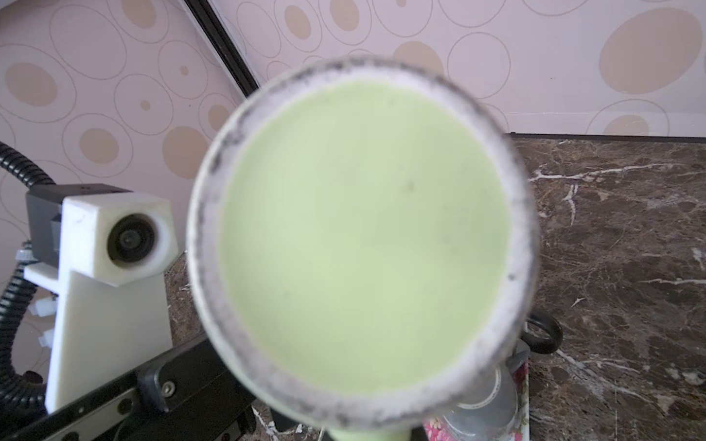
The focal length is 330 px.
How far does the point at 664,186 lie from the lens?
39.5 cm

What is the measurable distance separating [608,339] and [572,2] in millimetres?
395

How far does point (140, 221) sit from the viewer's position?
0.465 ft

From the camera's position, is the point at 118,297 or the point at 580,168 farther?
the point at 580,168

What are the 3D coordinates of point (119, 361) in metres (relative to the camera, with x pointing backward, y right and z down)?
(-0.147, -0.102, 0.058)

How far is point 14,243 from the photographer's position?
0.558 m

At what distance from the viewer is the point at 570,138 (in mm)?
501

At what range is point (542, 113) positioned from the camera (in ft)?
1.767

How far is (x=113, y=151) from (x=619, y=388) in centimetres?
83.3

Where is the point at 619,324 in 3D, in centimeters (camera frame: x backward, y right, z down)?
(-32.2, 28.5, 10.4)

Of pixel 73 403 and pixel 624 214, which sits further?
pixel 624 214

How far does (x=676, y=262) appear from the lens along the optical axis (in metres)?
0.337

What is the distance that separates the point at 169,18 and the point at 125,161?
28.1 centimetres

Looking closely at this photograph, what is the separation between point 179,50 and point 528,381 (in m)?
0.828

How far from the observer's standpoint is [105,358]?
0.466 feet

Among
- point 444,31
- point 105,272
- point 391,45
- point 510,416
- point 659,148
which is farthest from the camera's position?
point 391,45

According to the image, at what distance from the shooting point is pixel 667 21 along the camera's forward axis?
1.260 ft

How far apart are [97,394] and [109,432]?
0.017 metres

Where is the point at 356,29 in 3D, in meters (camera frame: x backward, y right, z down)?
(-0.609, 0.010, -0.319)

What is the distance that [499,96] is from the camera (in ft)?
1.834

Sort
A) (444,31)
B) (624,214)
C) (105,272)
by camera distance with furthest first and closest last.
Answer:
(444,31), (624,214), (105,272)

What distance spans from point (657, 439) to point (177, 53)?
3.028ft

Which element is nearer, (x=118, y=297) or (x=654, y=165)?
(x=118, y=297)
